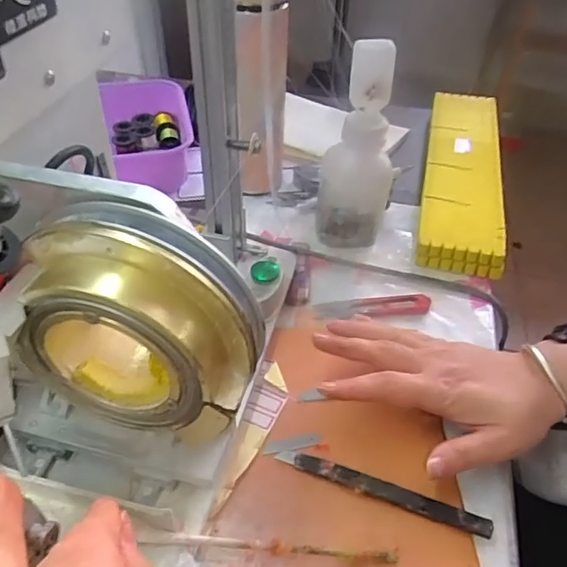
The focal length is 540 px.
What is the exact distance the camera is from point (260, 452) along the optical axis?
1.221 feet

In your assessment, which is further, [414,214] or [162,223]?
[414,214]

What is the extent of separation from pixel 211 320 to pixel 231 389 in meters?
0.040

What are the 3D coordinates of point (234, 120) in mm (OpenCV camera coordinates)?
(-36, -120, 396)

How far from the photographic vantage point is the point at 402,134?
709 mm

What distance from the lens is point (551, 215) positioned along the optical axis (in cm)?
210.8

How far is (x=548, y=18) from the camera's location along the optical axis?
1575mm

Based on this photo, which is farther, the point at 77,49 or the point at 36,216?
the point at 77,49

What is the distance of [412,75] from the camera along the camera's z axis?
176.9 cm

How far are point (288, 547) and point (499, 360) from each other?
0.197 meters

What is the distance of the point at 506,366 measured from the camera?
1.261 feet

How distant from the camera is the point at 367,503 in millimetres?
346

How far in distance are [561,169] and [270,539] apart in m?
2.133

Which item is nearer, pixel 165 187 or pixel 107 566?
pixel 107 566

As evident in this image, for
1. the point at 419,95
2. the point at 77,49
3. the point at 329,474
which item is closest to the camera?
the point at 329,474

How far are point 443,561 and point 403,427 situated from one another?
8.9 cm

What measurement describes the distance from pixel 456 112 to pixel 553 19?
3.829 ft

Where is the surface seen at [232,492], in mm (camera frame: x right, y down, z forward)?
(-33, 135, 348)

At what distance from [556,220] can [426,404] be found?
2.018 metres

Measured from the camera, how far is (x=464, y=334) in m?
0.457

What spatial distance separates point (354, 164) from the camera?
48.3 centimetres

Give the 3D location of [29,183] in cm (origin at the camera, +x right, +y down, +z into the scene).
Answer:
(-11.3, -4.4, 23.9)

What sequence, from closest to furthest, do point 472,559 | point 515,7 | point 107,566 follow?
1. point 107,566
2. point 472,559
3. point 515,7
